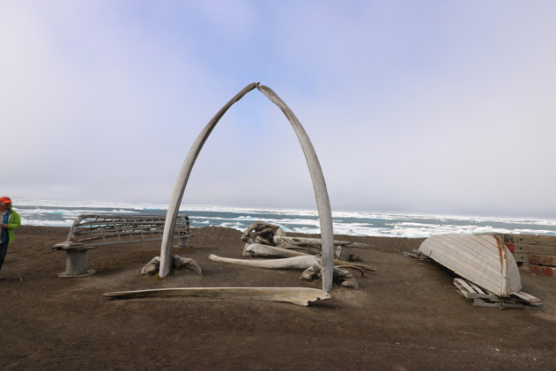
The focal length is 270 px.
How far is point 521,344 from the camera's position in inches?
165

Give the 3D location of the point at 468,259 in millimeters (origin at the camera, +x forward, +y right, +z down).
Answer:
(7402, 5210, 2019)

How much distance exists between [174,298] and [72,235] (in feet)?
13.3

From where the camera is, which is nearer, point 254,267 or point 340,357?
point 340,357

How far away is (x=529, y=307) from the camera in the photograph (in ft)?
19.6

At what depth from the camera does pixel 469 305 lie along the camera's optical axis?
6.06 m

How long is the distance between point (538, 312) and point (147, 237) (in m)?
17.8

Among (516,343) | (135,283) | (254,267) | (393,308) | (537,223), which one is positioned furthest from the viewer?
(537,223)

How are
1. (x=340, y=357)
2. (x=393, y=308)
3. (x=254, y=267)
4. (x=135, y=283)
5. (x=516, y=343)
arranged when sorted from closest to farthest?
(x=340, y=357)
(x=516, y=343)
(x=393, y=308)
(x=135, y=283)
(x=254, y=267)

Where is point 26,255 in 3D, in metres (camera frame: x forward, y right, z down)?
(10.54, -9.79, 2.71)

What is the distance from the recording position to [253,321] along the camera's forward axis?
15.2 ft

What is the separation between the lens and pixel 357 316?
5008 millimetres

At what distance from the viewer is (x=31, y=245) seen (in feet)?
41.2

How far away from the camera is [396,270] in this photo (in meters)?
8.84

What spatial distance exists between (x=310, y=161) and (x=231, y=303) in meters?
3.48

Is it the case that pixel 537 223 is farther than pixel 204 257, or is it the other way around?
pixel 537 223

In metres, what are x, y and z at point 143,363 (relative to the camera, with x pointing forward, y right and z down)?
(3.16, -1.57, 2.09)

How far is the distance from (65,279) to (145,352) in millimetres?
5641

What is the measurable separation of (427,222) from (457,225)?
938 centimetres

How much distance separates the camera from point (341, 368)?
3145 mm

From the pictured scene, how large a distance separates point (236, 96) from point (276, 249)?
4920 mm

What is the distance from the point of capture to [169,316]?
4.78 m

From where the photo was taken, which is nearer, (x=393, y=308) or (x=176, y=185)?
(x=393, y=308)
